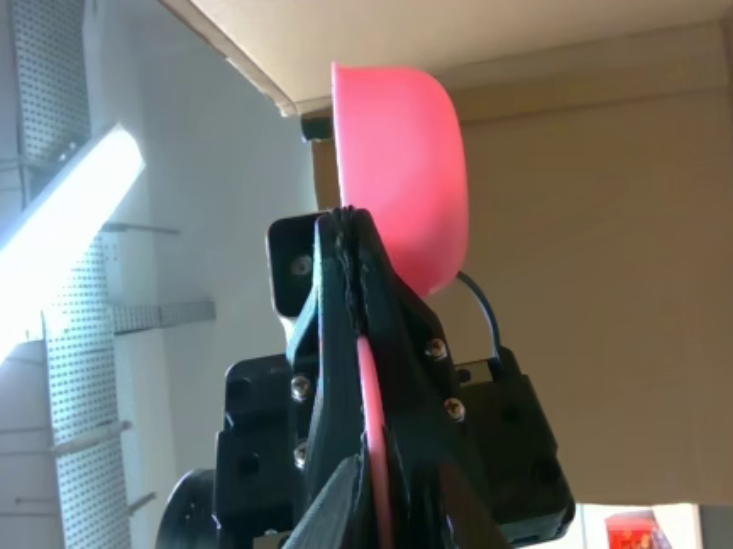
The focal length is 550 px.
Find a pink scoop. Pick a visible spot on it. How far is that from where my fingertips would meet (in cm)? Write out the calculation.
Where the fingertips would meet: pixel (399, 482), depth ≈ 9.5 cm
Pink scoop: pixel (396, 122), depth ≈ 14.0 cm
Ahead = object depth - fingertip depth = 14.0 - 9.5 = 4.5 cm
Right of the fingertips ≈ -0.1 cm
Down from the fingertips ≈ -7.5 cm
Total distance = sqrt(ahead^2 + right^2 + down^2) = sqrt(4.5^2 + (-0.1)^2 + (-7.5)^2) = 8.7 cm
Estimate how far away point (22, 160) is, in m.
2.104
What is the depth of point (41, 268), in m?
1.829
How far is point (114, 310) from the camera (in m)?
2.476
